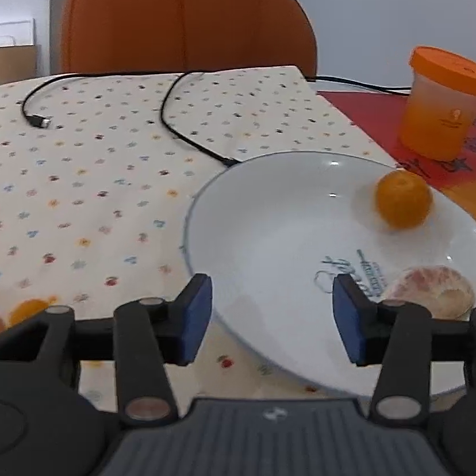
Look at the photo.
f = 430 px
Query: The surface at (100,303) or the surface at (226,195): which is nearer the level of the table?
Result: the surface at (100,303)
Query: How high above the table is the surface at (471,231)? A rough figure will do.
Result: 4 cm
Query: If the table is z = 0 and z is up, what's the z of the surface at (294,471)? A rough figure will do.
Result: 14 cm
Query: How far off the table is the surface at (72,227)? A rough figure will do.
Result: 0 cm
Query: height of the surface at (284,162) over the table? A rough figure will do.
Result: 4 cm
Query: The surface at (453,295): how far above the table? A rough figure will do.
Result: 2 cm
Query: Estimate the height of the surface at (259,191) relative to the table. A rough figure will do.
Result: 3 cm
